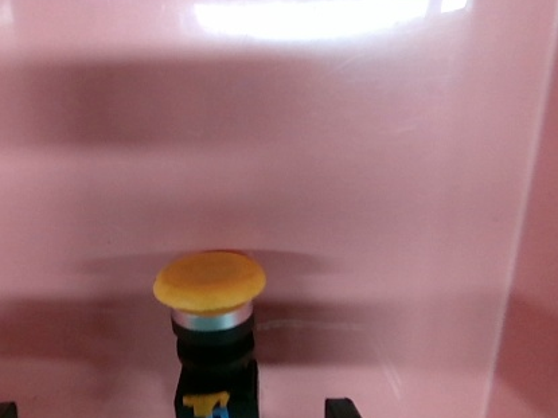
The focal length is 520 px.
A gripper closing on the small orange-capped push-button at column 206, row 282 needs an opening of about 3.9 cm.
